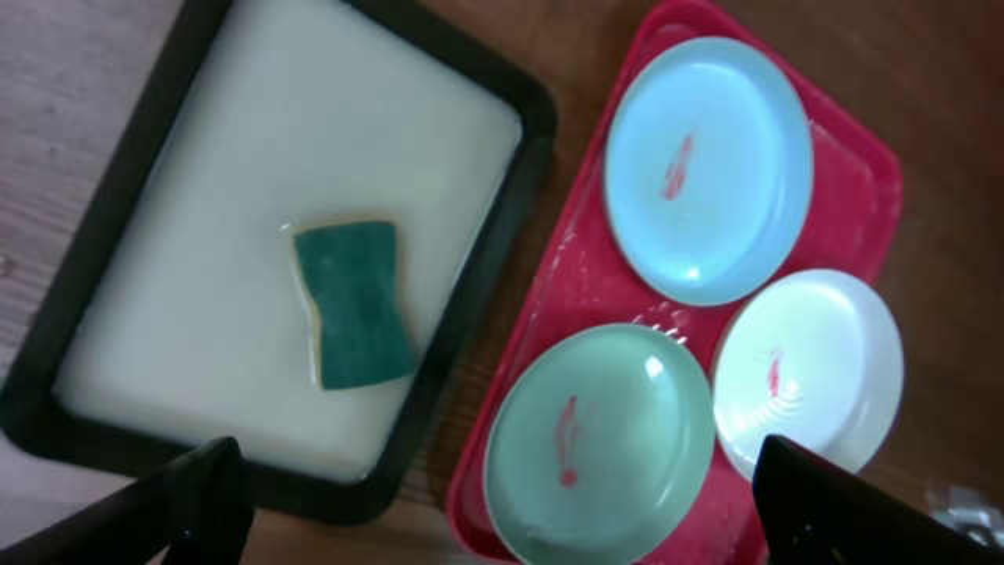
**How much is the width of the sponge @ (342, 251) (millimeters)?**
Around 49 mm, I'd say.

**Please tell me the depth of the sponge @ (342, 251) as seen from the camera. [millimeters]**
The depth is 282 mm.

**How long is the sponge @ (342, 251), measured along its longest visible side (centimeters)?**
Around 9.0 cm, longest side.

